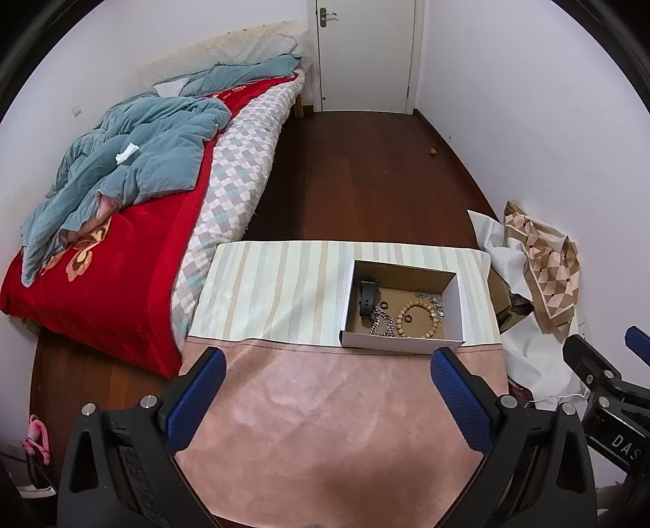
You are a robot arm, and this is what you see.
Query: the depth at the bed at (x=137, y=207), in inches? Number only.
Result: 20.8
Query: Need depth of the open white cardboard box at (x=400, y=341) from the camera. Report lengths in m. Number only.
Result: 0.325
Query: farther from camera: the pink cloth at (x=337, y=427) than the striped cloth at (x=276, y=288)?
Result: No.
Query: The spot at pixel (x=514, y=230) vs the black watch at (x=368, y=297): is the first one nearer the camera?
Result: No.
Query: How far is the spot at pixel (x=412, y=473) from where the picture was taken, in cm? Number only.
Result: 26.4
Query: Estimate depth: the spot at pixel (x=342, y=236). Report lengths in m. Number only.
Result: 1.091
